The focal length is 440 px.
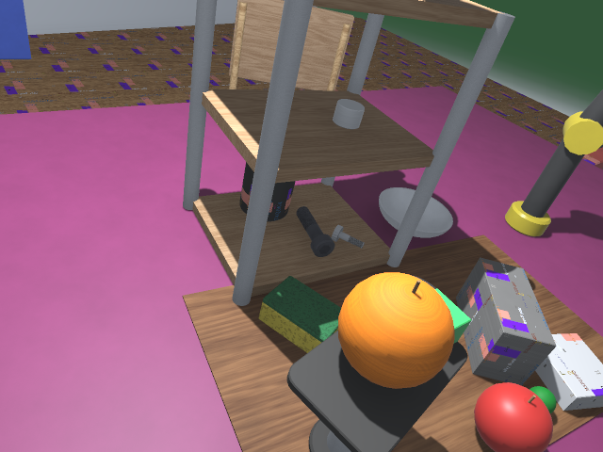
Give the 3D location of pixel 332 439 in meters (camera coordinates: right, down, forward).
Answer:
(0.027, 0.191, 0.395)

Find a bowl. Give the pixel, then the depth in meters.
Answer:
(431, 217), 0.765 meters

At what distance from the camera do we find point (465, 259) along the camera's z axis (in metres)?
0.704

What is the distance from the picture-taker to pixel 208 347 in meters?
0.470

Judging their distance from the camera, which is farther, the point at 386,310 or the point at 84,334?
the point at 84,334

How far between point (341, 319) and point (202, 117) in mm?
367

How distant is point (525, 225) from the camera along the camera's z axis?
799mm

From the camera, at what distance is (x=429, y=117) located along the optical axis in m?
1.214

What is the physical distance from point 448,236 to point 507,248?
0.352 ft

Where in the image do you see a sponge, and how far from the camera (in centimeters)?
[300, 314], 48.7 centimeters

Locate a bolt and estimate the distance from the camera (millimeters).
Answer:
(315,234), 606 millimeters

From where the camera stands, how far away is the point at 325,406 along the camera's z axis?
29.5 centimetres

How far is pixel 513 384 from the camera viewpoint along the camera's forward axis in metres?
0.442

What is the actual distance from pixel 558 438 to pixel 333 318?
10.70 inches

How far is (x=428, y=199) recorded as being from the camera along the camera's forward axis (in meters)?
0.578

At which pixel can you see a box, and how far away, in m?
[573, 374], 0.515 m

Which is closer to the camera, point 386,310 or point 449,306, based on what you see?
point 386,310

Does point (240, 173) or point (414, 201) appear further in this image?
point (240, 173)

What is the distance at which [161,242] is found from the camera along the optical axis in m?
0.587

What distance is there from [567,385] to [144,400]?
0.457m

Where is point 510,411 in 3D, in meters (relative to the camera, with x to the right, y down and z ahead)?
(0.196, 0.174, 0.415)
